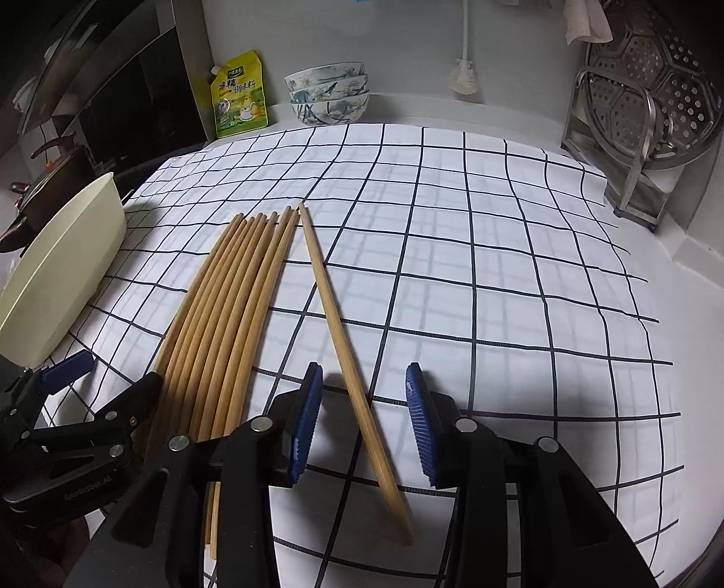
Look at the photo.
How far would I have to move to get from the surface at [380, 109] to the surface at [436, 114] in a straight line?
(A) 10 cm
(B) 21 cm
A
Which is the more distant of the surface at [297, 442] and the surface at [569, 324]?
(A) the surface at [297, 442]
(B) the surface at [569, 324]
B
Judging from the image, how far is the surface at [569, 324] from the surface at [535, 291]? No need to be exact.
3 cm
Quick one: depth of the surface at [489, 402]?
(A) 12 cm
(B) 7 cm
A
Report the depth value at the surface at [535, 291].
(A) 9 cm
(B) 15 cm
B
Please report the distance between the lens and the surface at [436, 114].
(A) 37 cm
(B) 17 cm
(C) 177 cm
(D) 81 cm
A
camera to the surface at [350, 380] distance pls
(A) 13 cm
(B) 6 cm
A
